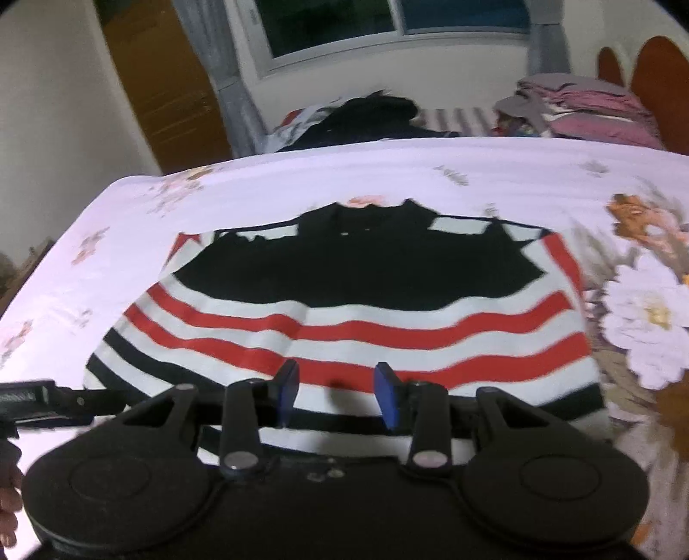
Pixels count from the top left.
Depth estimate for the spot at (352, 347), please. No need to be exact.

22 centimeters

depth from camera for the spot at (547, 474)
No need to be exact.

5 centimeters

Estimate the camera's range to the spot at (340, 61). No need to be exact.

150 centimeters

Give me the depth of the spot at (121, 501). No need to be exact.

4 centimeters

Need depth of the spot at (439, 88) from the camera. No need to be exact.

146 centimeters

